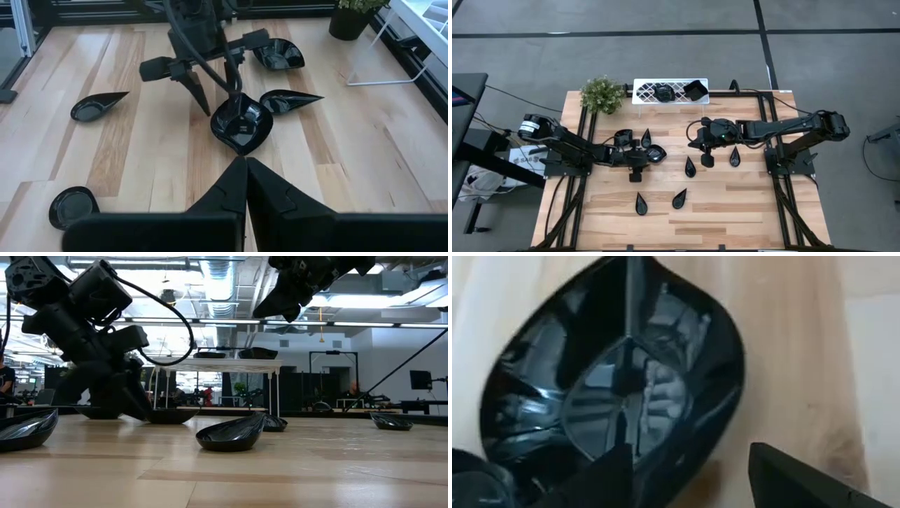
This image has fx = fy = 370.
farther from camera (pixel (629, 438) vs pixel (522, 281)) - pixel (522, 281)
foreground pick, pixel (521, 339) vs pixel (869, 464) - pixel (869, 464)
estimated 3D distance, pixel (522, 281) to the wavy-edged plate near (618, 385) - 0.092 m
